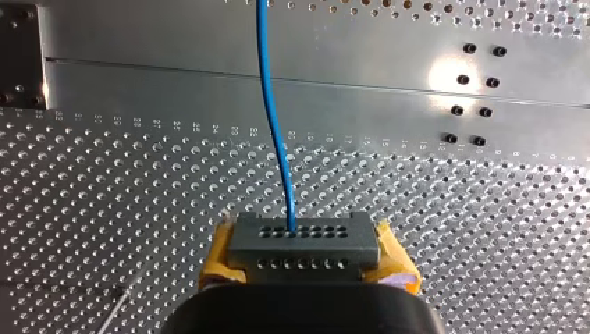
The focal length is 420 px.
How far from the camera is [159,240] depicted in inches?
18.64

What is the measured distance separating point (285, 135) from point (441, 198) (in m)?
0.186

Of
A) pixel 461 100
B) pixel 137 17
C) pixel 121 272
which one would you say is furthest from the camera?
pixel 121 272

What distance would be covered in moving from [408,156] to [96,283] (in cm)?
38.3

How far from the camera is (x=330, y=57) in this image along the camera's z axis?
0.415 meters

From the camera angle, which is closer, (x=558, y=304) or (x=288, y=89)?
(x=288, y=89)

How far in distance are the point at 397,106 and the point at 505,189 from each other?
155 millimetres

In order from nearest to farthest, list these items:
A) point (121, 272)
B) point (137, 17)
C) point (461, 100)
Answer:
point (137, 17) → point (461, 100) → point (121, 272)

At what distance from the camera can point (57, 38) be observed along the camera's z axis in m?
0.408

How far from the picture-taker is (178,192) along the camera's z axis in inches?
17.98

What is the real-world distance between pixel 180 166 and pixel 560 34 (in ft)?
1.332

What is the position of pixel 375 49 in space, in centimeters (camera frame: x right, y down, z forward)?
(7.7, -12.7, 41.3)

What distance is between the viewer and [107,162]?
44.6 centimetres

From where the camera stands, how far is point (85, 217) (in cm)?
46.4

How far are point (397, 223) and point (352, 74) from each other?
0.565 ft

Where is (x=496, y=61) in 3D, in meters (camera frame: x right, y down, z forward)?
(0.198, -0.116, 0.418)

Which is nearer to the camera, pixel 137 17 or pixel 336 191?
pixel 137 17

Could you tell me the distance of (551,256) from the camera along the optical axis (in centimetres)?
48.6

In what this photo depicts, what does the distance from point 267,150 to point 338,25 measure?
0.470ft

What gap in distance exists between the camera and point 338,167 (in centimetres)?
45.0

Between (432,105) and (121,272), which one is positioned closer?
(432,105)

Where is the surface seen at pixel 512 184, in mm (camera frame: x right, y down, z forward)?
(235, 6, 458)

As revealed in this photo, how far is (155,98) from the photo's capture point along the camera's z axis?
1.396ft
